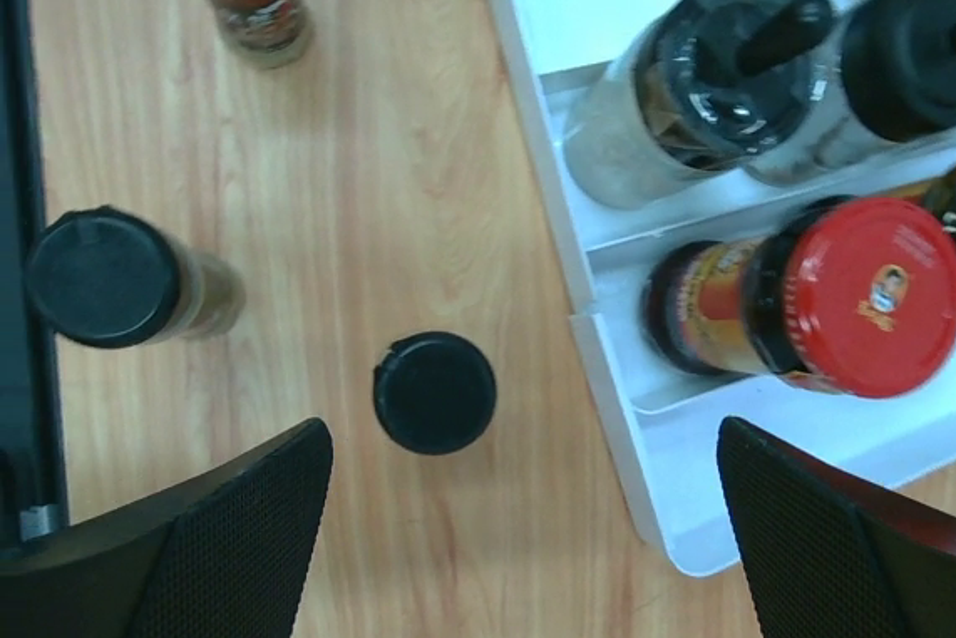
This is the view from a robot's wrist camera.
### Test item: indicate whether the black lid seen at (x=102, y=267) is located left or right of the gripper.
left

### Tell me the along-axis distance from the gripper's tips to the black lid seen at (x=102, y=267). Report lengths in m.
roughly 0.059 metres

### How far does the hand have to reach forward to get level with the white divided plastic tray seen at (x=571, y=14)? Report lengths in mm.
roughly 253 millimetres

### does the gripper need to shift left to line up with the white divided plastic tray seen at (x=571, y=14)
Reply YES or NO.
NO

